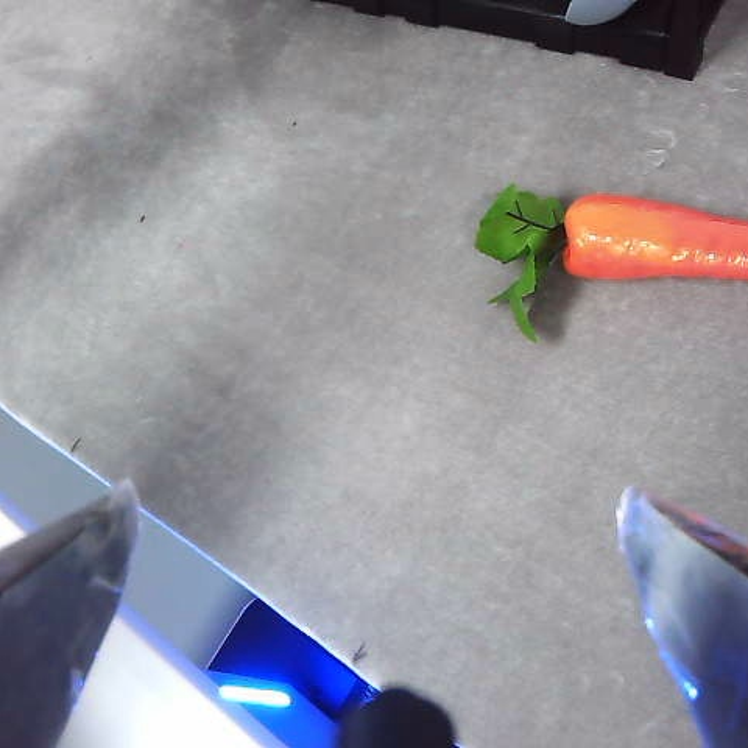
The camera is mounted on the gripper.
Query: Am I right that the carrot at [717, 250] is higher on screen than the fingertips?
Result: Yes.
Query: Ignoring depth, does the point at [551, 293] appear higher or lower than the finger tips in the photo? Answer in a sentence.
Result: In the photo, the point at [551, 293] appears higher than the finger tips.
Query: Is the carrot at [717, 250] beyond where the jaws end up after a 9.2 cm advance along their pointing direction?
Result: Yes
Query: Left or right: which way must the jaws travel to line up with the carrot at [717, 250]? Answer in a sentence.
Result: Measured against the claw, the carrot at [717, 250] lies right.
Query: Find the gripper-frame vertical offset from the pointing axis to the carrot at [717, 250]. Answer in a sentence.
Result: According to the wrist camera, the carrot at [717, 250] sits relative to the claw's center line at 0.9 cm up.
